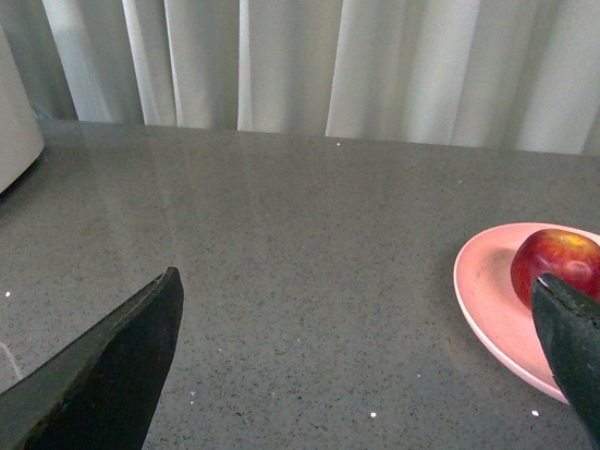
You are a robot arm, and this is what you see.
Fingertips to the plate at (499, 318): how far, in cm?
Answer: 35.2
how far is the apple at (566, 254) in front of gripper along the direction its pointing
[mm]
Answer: 224
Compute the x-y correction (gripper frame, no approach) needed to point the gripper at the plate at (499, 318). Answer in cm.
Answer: right by 16.3 and down by 22.9
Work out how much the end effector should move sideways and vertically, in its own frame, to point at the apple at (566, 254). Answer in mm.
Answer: right by 214 and down by 165
